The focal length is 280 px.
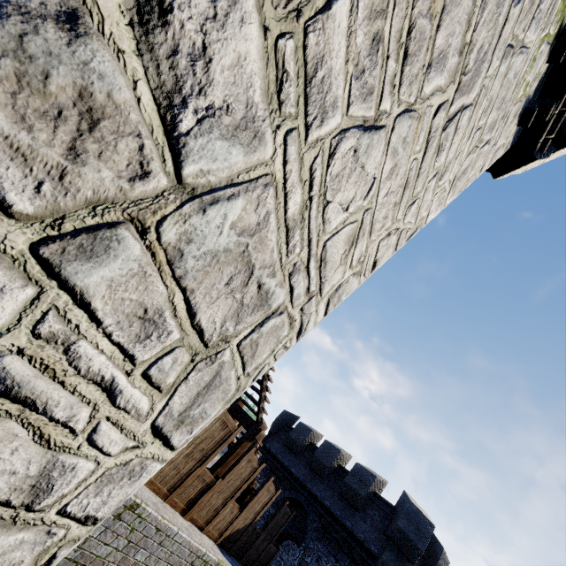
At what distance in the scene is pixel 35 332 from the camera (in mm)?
1148

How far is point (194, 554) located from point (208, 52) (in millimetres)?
9080

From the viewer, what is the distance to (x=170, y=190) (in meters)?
1.27

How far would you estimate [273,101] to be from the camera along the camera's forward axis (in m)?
1.43

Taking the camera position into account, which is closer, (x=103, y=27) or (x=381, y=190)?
(x=103, y=27)

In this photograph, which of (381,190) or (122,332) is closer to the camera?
(122,332)

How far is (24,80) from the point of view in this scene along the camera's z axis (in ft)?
2.67

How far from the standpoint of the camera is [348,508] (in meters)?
14.5

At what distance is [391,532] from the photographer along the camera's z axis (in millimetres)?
12578

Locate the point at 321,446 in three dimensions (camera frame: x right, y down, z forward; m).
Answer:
(2.39, 10.13, 17.58)

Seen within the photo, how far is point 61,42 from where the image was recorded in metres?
0.83

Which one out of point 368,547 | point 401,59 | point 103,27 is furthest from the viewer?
point 368,547

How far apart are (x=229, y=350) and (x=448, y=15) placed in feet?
10.1

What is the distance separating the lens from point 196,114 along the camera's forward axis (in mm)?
1194

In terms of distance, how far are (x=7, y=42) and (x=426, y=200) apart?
4.14 m

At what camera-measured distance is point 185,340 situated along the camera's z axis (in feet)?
5.88

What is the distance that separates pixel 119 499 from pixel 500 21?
5.49 metres

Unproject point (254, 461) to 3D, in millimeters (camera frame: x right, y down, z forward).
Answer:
(-819, 5077, 8062)

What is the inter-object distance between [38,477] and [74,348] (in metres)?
0.82

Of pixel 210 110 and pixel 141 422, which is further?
pixel 141 422

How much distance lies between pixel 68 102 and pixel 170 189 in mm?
436

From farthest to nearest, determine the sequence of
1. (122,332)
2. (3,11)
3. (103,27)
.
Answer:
(122,332) > (103,27) > (3,11)

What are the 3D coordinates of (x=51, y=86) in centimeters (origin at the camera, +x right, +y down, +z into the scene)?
(-70, -60, 86)
